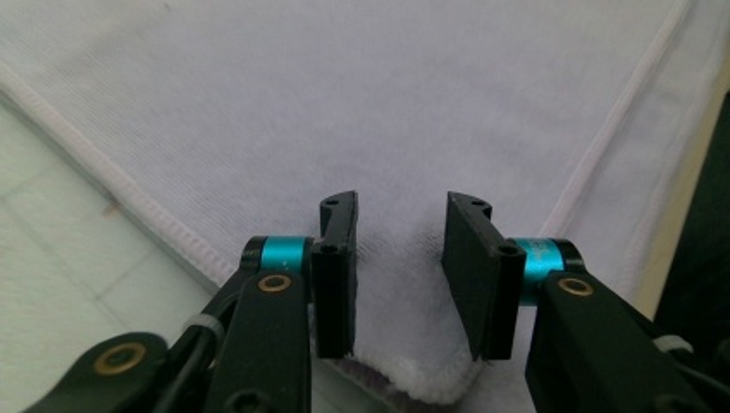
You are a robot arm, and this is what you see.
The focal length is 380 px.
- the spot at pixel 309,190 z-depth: 12.4 cm.
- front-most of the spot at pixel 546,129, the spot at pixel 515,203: The spot at pixel 515,203.
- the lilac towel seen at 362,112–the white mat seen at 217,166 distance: 5.8 cm.
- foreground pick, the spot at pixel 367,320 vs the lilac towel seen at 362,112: The spot at pixel 367,320.
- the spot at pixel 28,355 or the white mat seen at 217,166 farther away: The white mat seen at 217,166.
